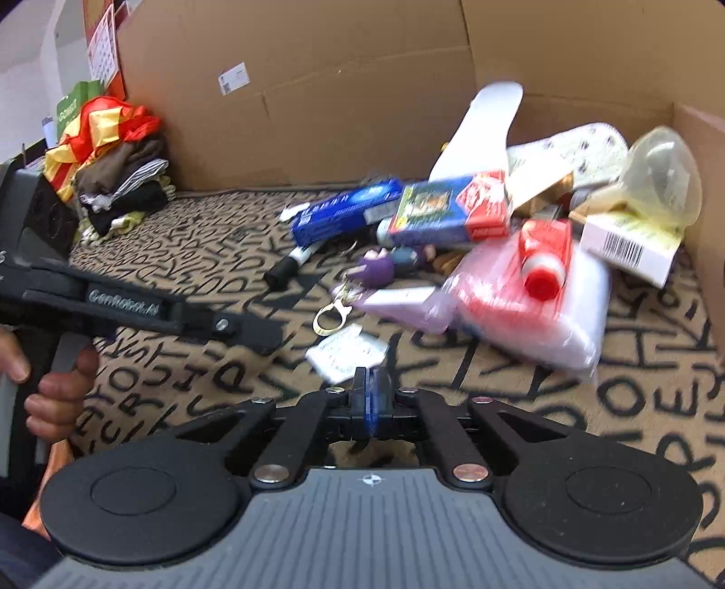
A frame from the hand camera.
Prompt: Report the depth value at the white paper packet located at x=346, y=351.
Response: 198 mm

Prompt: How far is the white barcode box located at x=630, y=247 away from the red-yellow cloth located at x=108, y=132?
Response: 948 mm

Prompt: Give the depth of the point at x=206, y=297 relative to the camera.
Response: 296 mm

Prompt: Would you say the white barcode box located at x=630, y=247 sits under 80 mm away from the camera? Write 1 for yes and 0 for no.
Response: 0

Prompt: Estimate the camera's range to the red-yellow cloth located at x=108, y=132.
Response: 553 mm

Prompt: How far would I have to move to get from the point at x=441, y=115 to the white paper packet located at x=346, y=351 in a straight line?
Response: 330 mm

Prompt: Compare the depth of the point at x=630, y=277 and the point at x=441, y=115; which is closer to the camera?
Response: the point at x=630, y=277

